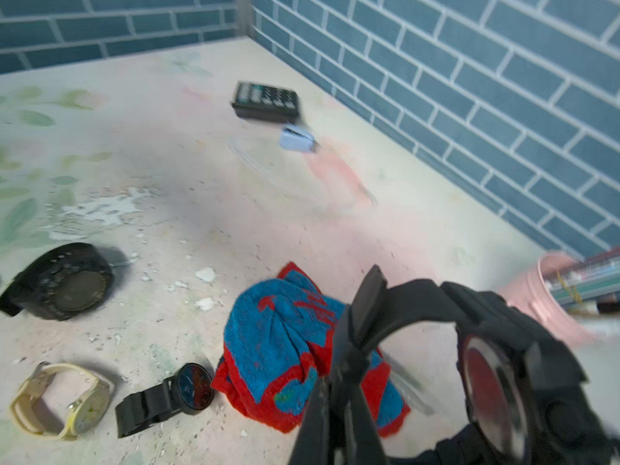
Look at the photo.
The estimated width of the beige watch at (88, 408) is 65 millimeters.
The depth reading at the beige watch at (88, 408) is 214 millimeters.
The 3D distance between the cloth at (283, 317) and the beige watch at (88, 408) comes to 167 millimeters.
